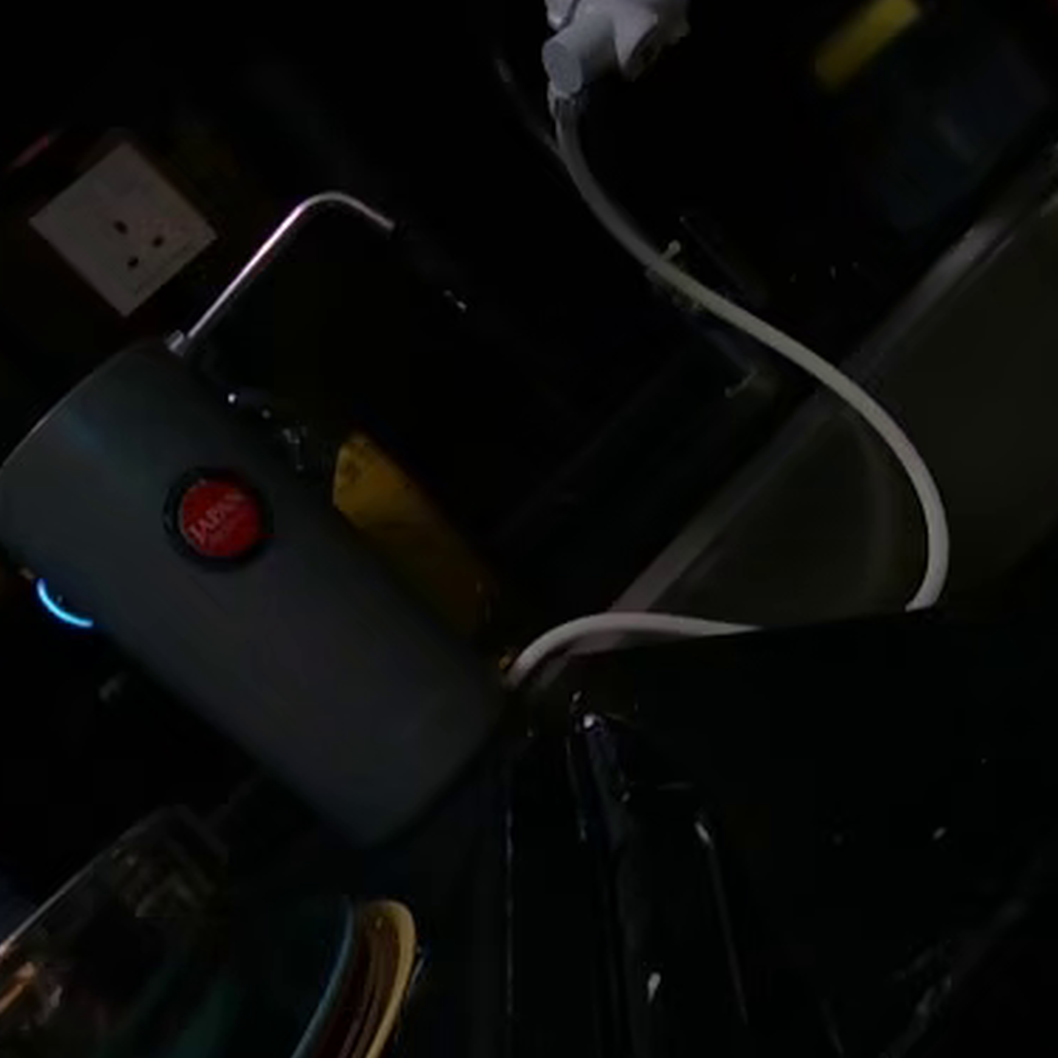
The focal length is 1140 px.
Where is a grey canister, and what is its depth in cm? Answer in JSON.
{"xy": [165, 523], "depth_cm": 50.3}
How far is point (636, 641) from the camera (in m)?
0.599
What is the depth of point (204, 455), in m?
0.514
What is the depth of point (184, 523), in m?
0.505
